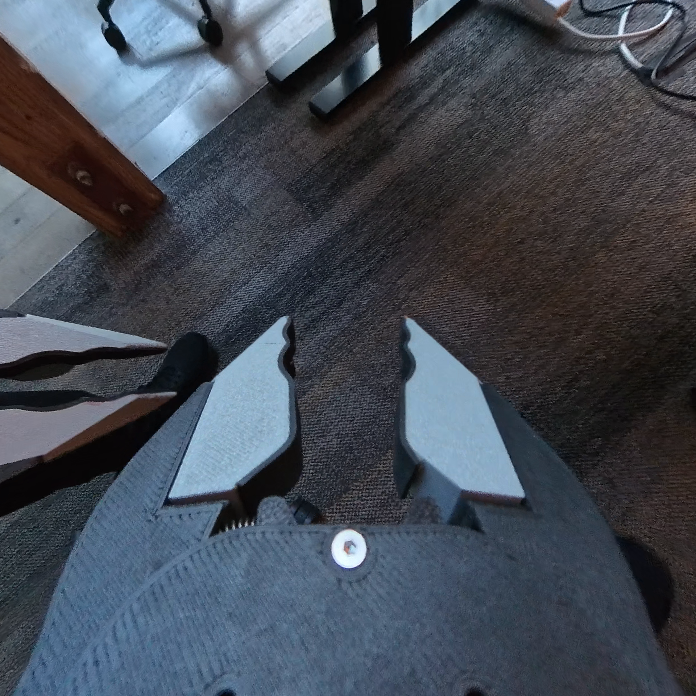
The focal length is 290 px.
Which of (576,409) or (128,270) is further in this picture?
(128,270)

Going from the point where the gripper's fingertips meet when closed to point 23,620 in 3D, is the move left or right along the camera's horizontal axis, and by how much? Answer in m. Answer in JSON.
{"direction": "left", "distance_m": 0.669}

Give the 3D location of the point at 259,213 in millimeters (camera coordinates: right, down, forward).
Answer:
(-229, -346, 751)

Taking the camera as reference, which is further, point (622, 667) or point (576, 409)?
point (576, 409)

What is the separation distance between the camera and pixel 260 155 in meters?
0.795

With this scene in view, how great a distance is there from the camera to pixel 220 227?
2.495ft

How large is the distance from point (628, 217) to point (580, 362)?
32.8 cm

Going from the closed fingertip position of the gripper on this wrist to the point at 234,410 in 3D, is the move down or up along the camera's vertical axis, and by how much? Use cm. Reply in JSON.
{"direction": "down", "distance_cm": 3.2}

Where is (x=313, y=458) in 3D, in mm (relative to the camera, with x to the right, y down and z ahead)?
(-69, 221, 582)

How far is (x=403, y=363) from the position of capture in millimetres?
110

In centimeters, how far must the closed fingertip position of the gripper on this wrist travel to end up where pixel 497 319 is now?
53.4

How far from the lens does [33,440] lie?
133mm

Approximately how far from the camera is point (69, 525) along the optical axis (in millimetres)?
634

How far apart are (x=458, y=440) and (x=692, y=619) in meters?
0.713

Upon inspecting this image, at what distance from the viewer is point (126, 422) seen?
164 mm

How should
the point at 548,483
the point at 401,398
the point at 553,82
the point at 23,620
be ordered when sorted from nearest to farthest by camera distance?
the point at 548,483, the point at 401,398, the point at 23,620, the point at 553,82

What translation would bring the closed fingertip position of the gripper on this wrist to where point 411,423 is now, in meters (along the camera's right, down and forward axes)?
(0.018, 0.034, -0.074)

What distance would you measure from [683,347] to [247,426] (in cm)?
77.2

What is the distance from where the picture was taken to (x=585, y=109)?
670mm

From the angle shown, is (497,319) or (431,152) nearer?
(497,319)

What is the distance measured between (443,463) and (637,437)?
25.82 inches

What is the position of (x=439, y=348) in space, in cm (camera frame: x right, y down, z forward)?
(3.5, 0.0, 11.1)

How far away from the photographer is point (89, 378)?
715mm

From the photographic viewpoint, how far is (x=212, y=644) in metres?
0.040

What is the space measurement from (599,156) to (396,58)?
22.30 inches

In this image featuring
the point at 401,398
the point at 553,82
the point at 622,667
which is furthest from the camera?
the point at 553,82

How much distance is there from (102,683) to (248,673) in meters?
0.018
